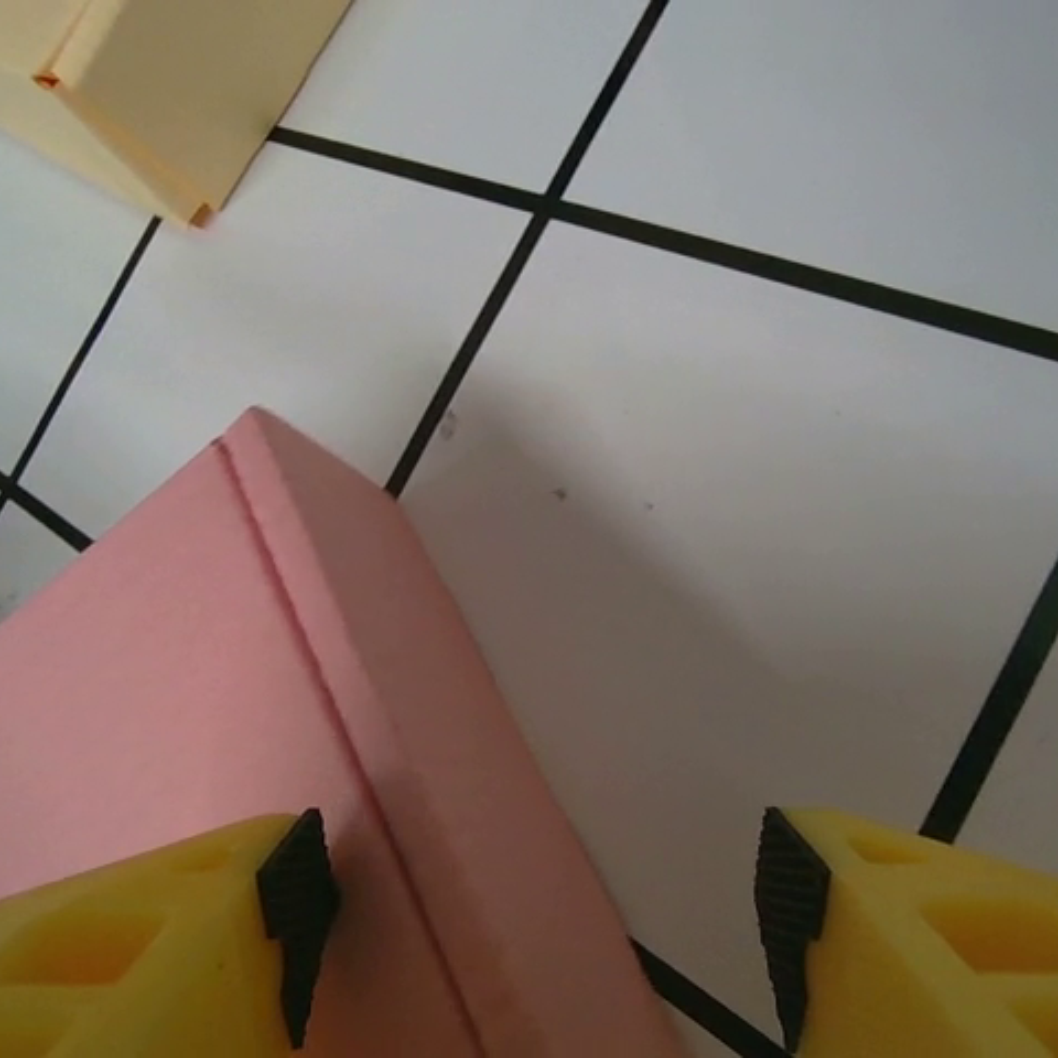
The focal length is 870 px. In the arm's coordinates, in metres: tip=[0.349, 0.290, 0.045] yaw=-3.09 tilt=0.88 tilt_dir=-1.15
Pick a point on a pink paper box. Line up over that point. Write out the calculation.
Pink paper box: pixel (254, 651)
Going straight down, the gripper lands at: (637, 854)
Gap right in the image ≈ -0.035 m
Gap up in the image ≈ 0.025 m
Image right, in the arm's axes = (cos(yaw), sin(yaw)) = (cos(-3.09), sin(-3.09)) = (-0.999, -0.052)
Image up, in the arm's axes = (-sin(yaw), cos(yaw)) = (0.052, -0.999)
Move = gap right * image right + gap up * image up = -0.035 * (-0.999, -0.052) + 0.025 * (0.052, -0.999) = (0.036, -0.023) m
New position = tip + move = (0.349, 0.290) + (0.036, -0.023) = (0.385, 0.267) m
Distance to move = sqrt(0.036^2 + (-0.023)^2) = 0.043 m
Lined up before the move (within 0.02 m)? 0.043 >= 0.02, so no
